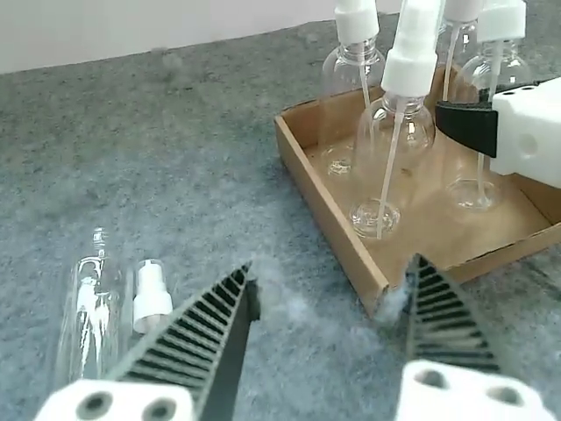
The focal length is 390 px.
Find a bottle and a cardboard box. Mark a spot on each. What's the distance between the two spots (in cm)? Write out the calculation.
Bottle: pixel (353, 67), depth ~ 23.5 cm
Cardboard box: pixel (470, 246), depth ~ 26.0 cm
Offset in the image plane ~ 13.5 cm
Depth offset = 26.0 - 23.5 = 2.5 cm
Distance = sqrt(offset in the image plane**2 + depth offset**2) = sqrt(13.5**2 + 2.5**2) = 13.7 cm
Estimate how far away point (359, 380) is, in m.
0.21
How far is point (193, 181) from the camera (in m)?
0.31
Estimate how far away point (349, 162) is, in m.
0.31
